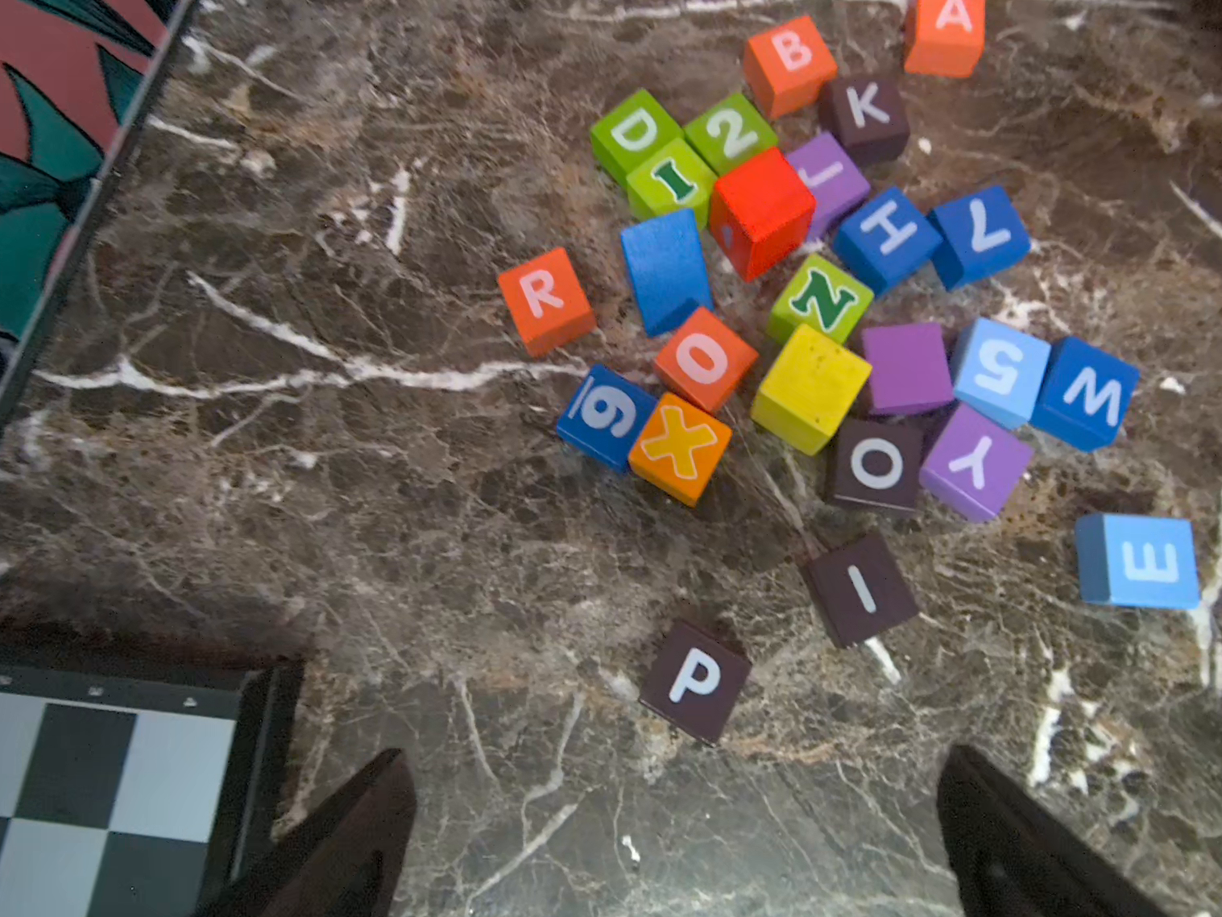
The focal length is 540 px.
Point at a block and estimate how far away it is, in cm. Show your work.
Position in the image: (943, 35)
Endpoints: (906, 36), (984, 39)
Size in the image = √((984 − 906)² + (39 − 36)²) = 78 px
True size ≈ 3.3 cm
Depth = focal length × true size / size in the image = 540 × 3.3 / 78 = 22.8 cm
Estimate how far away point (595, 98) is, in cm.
24.9
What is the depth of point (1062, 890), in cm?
6.7
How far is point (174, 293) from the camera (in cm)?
23.5
